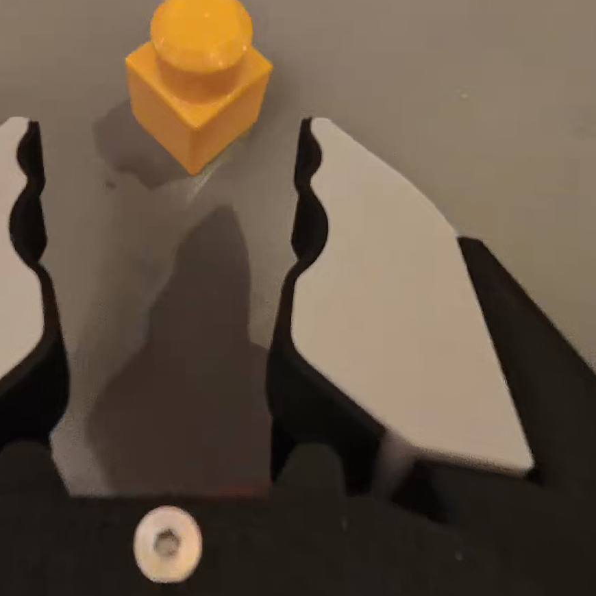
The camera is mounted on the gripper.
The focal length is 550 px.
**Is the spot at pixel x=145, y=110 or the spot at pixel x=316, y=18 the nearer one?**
spot at pixel x=145, y=110

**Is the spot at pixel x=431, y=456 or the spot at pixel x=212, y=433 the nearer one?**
spot at pixel x=431, y=456

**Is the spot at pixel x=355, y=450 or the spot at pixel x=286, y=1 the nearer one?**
spot at pixel x=355, y=450

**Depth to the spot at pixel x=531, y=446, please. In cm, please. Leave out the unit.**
7.4

